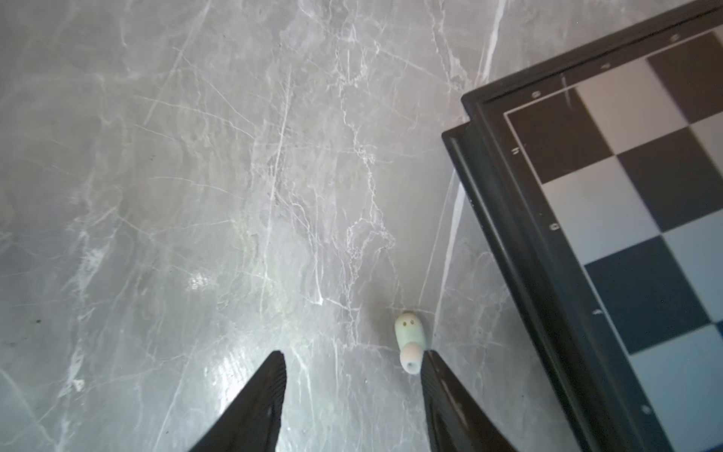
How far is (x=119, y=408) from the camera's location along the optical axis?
14.8 cm

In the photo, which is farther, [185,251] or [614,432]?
[185,251]

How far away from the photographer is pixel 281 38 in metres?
0.181

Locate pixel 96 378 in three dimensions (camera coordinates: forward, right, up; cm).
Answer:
(15.2, -15.4, -9.0)

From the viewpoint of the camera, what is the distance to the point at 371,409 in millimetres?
138

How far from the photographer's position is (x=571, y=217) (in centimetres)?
11.1

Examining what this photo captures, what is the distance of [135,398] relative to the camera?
0.148 m

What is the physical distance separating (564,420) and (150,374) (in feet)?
0.752

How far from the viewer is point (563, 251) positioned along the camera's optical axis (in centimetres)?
10.9

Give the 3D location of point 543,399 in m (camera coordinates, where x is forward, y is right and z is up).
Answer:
(0.132, 0.099, -0.089)

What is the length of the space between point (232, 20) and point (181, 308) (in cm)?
19.2

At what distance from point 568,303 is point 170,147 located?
0.787ft

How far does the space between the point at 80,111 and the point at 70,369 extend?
16.4 centimetres

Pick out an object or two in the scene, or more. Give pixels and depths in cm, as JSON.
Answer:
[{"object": "chessboard", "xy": [626, 196], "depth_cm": 11.1}, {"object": "desk", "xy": [196, 156], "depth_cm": 17.1}, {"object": "mint bud", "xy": [409, 344], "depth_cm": 12.9}]

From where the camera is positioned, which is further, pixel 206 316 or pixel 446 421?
pixel 206 316

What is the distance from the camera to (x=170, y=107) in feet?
0.587

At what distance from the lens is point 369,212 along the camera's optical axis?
0.156 meters

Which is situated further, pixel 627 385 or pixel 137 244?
pixel 137 244
